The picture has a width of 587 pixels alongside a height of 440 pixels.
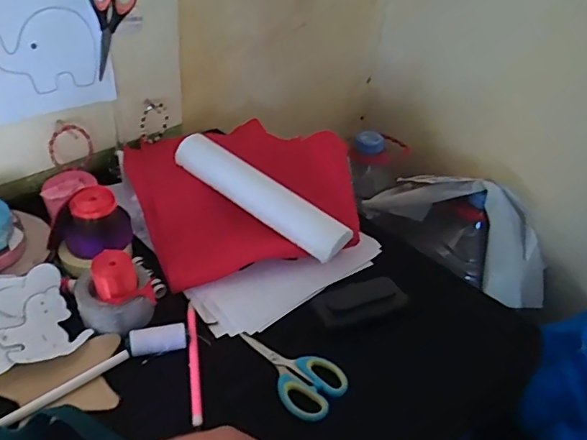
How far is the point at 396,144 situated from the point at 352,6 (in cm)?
30.2

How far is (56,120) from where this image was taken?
0.620 m

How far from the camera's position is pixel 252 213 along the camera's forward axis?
24.00 inches

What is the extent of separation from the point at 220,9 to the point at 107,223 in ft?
1.455

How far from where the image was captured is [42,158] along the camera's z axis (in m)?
0.623

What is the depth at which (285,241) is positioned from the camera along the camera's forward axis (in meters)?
0.586

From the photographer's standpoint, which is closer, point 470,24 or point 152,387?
point 152,387

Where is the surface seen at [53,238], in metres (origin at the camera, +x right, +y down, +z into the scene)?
(-0.269, 0.021, 0.571)

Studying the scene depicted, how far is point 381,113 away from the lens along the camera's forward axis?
126.7 cm

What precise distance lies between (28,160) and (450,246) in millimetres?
669

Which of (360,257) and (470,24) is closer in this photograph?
(360,257)

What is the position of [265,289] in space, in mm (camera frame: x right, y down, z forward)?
(-31, 77, 562)

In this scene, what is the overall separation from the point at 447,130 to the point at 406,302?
0.633m

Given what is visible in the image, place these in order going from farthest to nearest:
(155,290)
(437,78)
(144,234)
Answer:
(437,78), (144,234), (155,290)

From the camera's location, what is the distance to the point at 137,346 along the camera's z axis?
480 millimetres

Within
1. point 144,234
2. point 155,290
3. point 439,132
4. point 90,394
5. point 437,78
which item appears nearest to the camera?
point 90,394

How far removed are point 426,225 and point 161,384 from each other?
1.877ft

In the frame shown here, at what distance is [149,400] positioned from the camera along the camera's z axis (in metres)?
0.476

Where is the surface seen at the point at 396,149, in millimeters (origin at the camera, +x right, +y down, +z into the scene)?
(208, -142, 1031)

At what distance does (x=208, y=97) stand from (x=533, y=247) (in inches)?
25.10

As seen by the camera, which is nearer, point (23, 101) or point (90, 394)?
point (90, 394)

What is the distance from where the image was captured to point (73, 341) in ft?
1.570

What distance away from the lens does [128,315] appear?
0.495m
